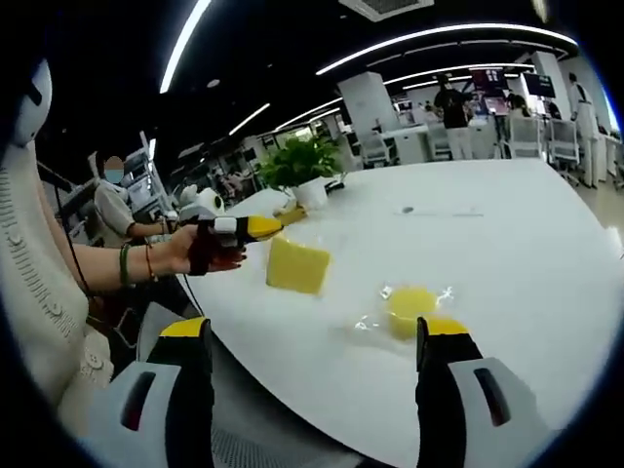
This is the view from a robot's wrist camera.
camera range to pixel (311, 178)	856 millimetres
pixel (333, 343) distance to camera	300 millimetres
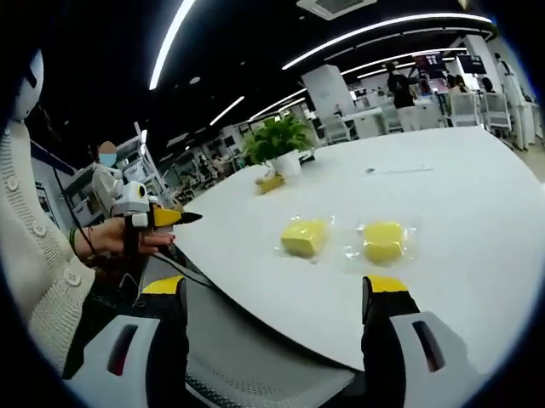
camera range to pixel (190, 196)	5142 millimetres
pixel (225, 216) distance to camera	844 millimetres
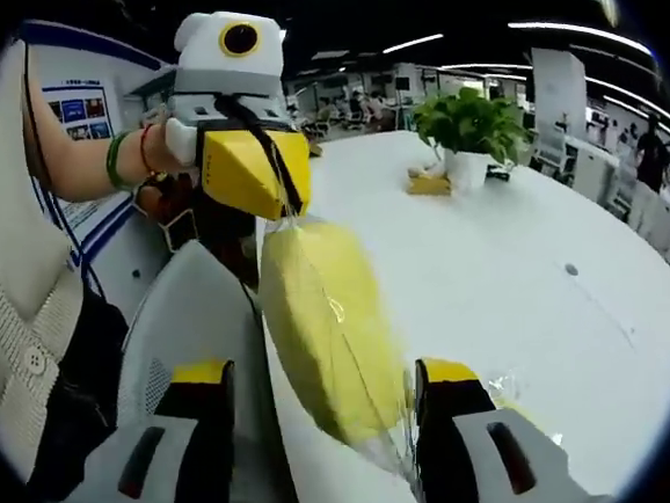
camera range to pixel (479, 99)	487 millimetres
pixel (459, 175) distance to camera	648 millimetres
